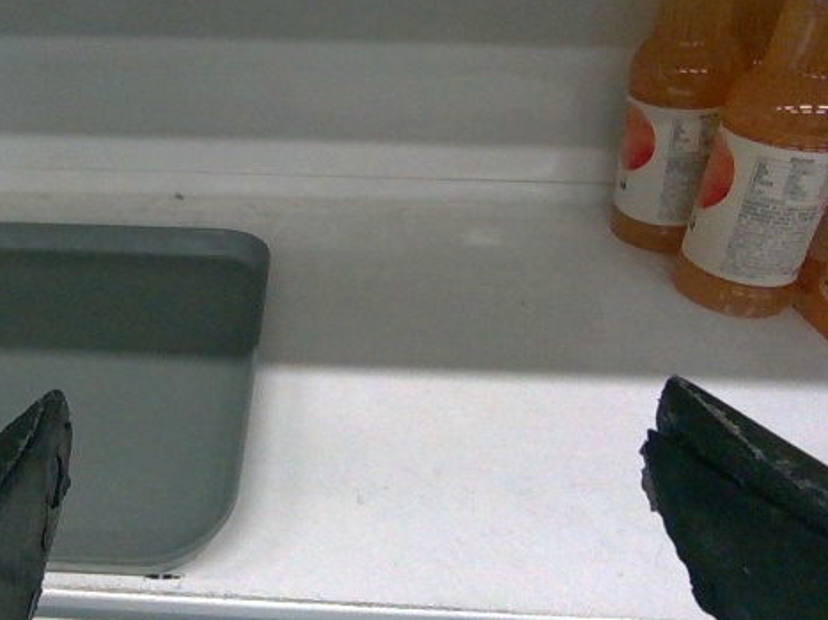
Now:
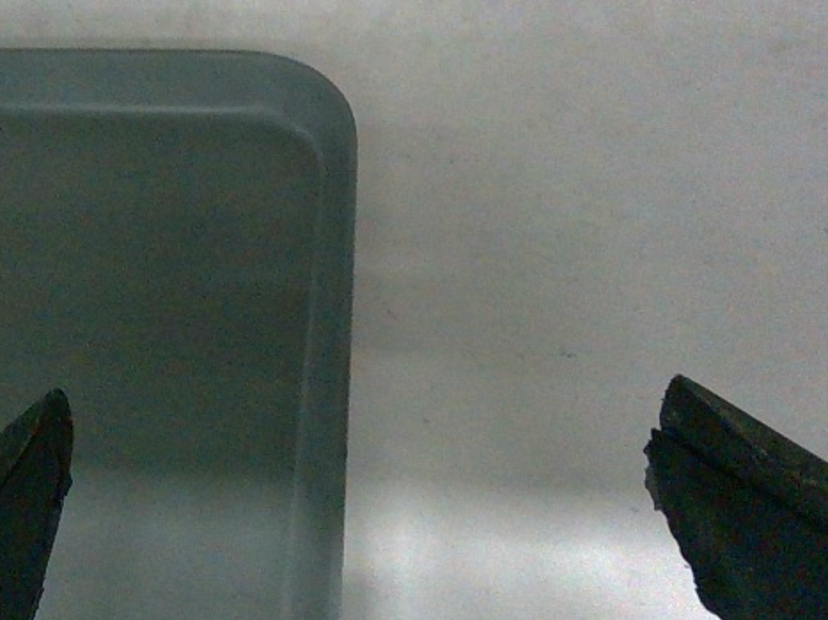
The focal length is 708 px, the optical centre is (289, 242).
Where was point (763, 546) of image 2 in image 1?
on the gripper
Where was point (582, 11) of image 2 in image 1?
[373, 227]
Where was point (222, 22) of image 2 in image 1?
[211, 227]
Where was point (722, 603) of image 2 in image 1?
on the gripper
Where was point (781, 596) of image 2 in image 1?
on the gripper
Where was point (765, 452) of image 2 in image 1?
on the gripper
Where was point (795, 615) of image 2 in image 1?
on the gripper
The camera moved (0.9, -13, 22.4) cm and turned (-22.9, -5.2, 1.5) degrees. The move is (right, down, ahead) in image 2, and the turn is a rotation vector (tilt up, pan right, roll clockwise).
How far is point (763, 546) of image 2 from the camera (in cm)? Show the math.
In image 1: it moves with the camera, so can't triangulate
Depth ≈ 7.7 cm
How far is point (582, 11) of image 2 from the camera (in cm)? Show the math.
In image 1: (373, 227)
Lens distortion: small
Corrected for the turn = (373, 227) rotated by (22.9, 5.2, -1.5) degrees = (447, -81)
Shift in x = 447 − 582 = -135 px
Pixels from centre = 447 − 289 = 158 px
Depth = (focal length × move right − pixels from centre × move ahead) / shift = (708 × 0.9 − 158 × 22.4) / (-135) = (637.2 − 3539.2) / (-135) = -2902 / (-135) = 21.5 cm
